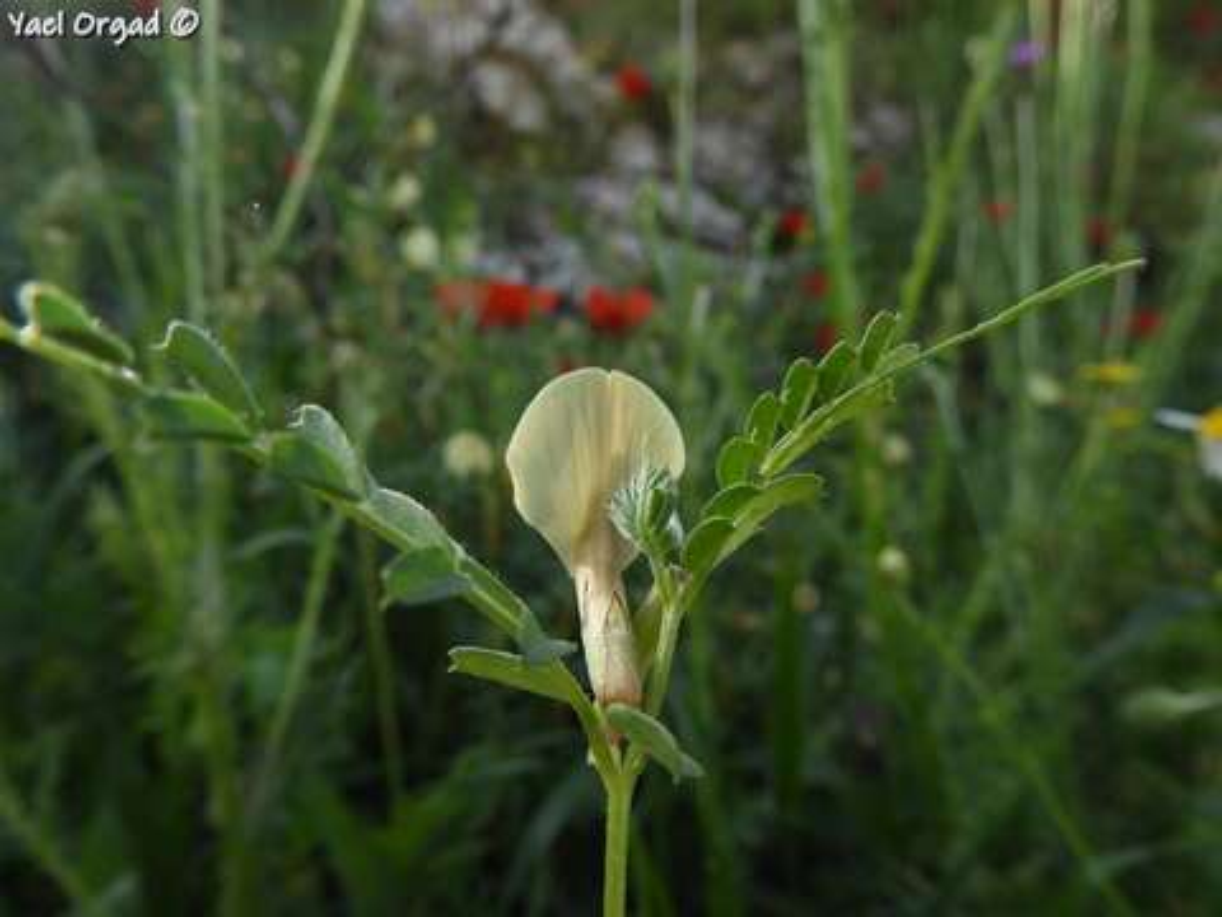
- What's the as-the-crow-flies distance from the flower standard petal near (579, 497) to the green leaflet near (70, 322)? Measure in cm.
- about 4.3 cm
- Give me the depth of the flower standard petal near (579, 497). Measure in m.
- about 0.210 m
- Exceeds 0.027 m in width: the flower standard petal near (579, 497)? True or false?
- false
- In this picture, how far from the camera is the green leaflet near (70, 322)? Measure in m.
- about 0.190 m
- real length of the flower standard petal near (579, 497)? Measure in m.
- about 0.026 m
